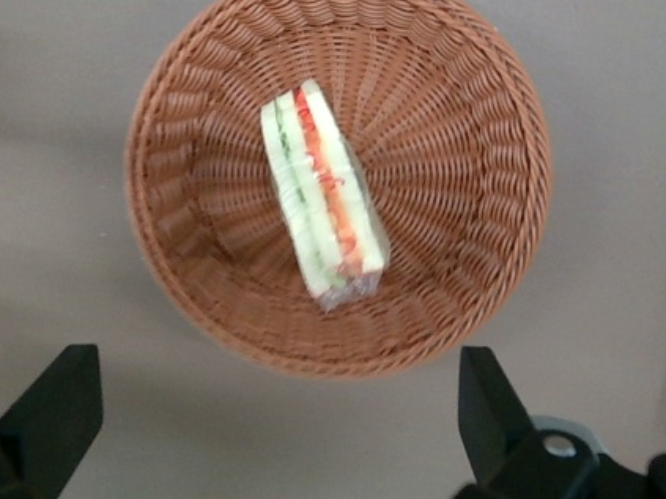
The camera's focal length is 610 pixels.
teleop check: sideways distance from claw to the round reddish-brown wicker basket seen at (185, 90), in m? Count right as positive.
-0.088

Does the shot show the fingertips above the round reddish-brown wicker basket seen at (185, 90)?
no

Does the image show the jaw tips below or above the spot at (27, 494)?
above

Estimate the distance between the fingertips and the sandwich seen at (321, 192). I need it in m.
0.214

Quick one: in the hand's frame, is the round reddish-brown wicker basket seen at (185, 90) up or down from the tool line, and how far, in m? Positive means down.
-0.056

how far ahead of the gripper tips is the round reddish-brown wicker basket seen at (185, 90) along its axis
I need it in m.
0.277

